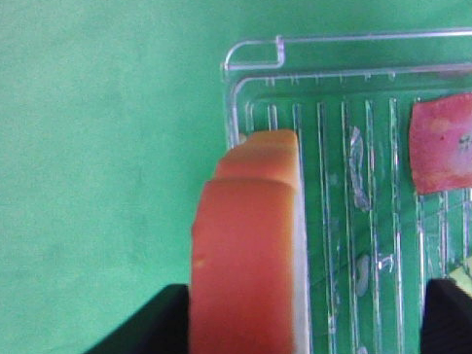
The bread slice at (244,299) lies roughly 35 mm from the fingertips.
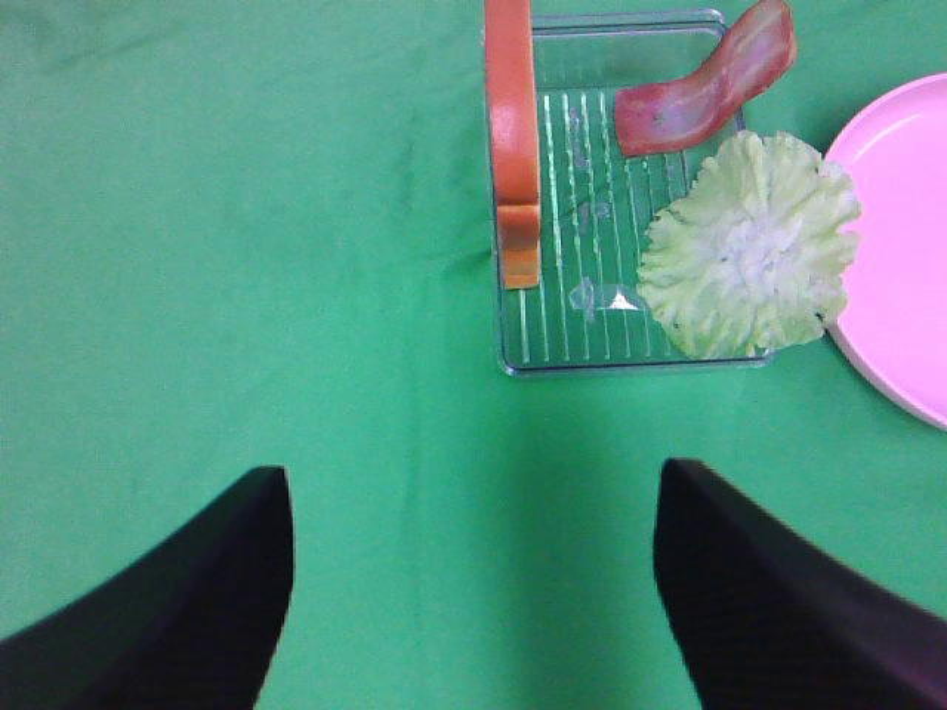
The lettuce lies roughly 288 mm from the fingertips.
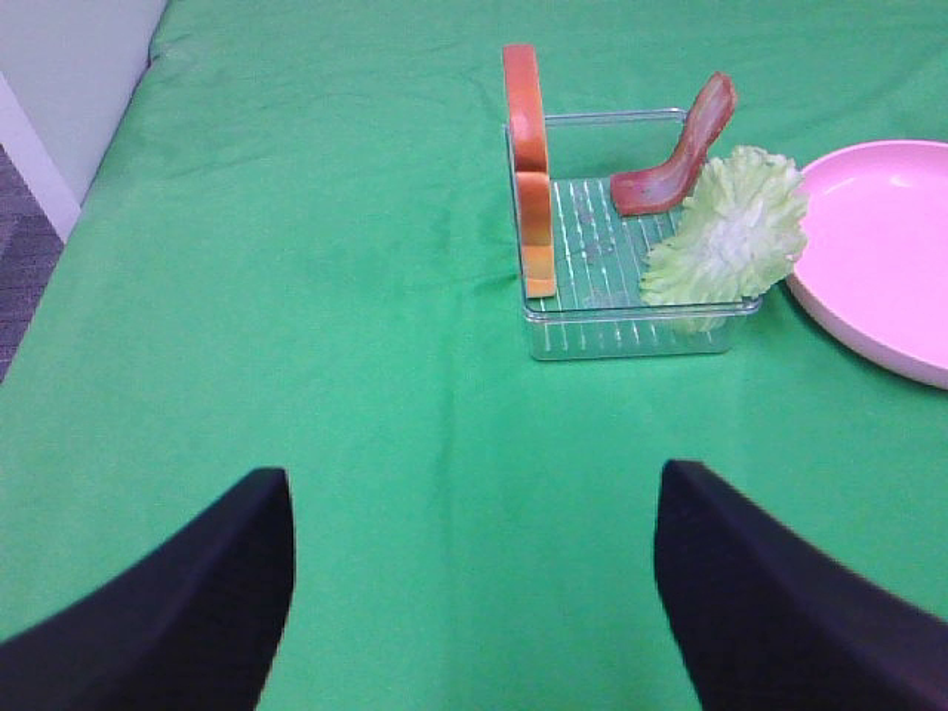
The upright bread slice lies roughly 308 mm from the fingertips.
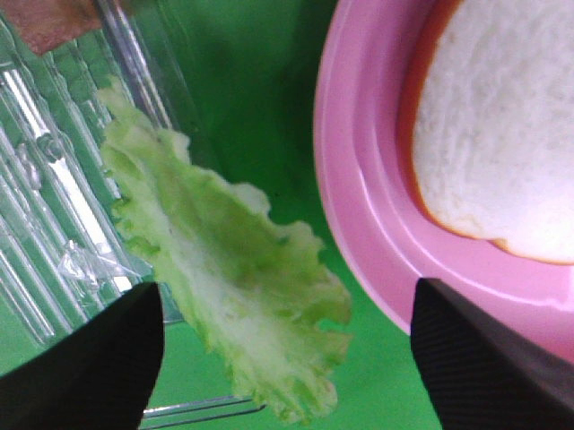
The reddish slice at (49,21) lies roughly 124 mm from the fingertips.
